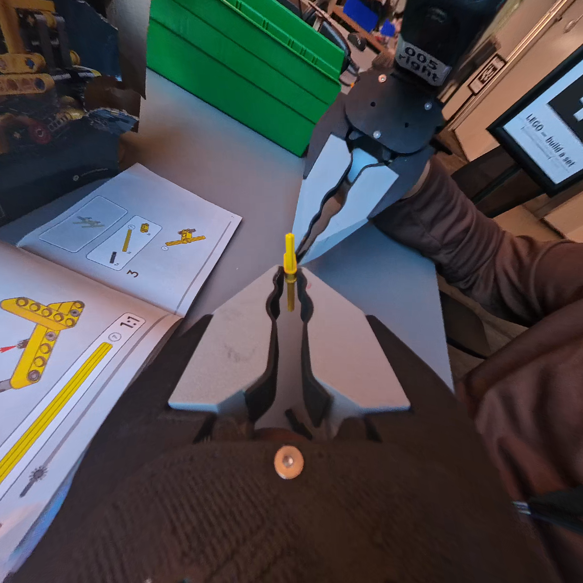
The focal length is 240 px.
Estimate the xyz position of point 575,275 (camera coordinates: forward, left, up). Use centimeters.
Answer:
(28.4, -33.0, 1.9)

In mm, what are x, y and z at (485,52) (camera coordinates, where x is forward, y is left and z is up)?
(1743, -1386, 1700)

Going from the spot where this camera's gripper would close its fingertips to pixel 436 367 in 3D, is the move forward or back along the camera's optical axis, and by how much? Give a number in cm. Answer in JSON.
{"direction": "forward", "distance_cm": 10.5}

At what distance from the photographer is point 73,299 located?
11.3cm

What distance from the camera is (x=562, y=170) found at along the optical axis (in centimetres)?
58.4

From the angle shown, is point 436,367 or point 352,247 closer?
point 436,367

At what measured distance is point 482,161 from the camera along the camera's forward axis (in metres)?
1.09

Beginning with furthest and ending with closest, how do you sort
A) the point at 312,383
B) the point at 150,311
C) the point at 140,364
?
the point at 150,311
the point at 140,364
the point at 312,383

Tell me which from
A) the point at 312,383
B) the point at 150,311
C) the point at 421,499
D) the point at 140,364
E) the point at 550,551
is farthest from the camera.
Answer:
the point at 550,551

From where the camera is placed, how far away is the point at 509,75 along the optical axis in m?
4.18

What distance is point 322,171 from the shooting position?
194 mm

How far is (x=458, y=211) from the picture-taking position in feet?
1.04

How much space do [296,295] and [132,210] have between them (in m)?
0.15

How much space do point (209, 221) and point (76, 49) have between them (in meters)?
0.12

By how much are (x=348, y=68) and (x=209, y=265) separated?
83.0 centimetres

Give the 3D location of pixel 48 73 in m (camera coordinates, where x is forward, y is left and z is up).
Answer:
(0.124, 0.123, 0.111)

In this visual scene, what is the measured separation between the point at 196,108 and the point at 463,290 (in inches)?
18.41

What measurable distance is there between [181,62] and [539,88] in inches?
28.42

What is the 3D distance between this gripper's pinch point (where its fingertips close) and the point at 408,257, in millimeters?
267

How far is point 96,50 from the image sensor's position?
131mm

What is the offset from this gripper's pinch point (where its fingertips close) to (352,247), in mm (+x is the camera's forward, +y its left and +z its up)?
(152, -76, 39)

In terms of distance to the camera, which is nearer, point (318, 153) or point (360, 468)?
point (360, 468)

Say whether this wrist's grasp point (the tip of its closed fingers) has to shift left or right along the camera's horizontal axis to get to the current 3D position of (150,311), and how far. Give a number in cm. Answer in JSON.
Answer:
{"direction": "left", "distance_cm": 7.8}

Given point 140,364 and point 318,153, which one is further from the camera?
point 318,153

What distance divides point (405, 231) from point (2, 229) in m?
0.39

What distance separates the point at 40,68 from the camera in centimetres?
12.0

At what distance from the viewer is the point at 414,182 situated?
0.620 feet
